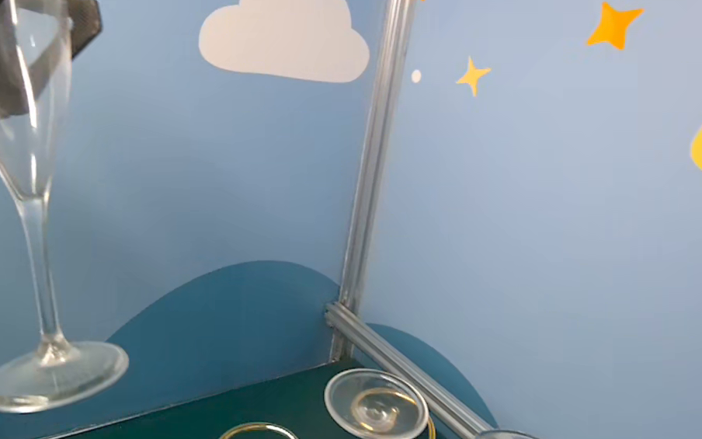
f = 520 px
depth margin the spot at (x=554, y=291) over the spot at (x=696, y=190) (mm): 130
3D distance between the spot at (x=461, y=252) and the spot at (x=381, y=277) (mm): 200
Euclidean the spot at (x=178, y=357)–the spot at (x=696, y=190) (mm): 770
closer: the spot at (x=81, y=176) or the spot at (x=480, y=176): spot at (x=81, y=176)
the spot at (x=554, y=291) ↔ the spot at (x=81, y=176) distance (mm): 669
